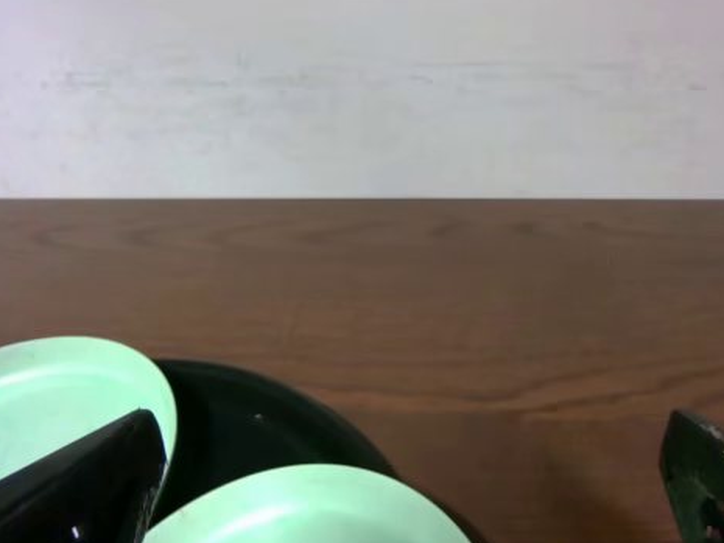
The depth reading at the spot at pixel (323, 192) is 24.0in.
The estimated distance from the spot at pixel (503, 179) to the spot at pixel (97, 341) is 17.1in.
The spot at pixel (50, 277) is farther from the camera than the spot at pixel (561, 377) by 6.4in.
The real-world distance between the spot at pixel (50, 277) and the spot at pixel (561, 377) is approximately 18.2in.
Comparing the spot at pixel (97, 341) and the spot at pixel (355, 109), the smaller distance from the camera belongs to the spot at pixel (97, 341).
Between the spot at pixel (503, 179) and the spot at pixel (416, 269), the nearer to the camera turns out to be the spot at pixel (416, 269).
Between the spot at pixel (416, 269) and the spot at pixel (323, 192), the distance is 7.8in.
